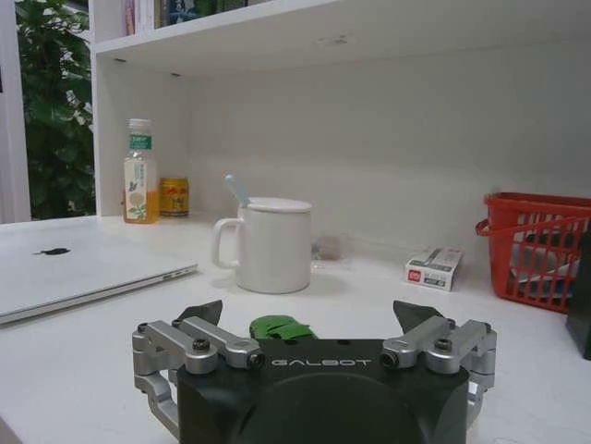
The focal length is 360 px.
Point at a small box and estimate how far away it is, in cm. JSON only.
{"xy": [433, 268], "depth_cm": 45.2}
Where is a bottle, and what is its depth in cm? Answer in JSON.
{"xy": [139, 171], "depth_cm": 69.4}
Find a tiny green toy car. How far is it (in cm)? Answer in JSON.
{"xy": [282, 327], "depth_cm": 27.8}
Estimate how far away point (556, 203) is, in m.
0.501
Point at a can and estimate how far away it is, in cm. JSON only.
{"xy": [172, 196], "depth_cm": 76.8}
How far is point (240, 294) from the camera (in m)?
0.394
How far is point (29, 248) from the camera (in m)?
0.486
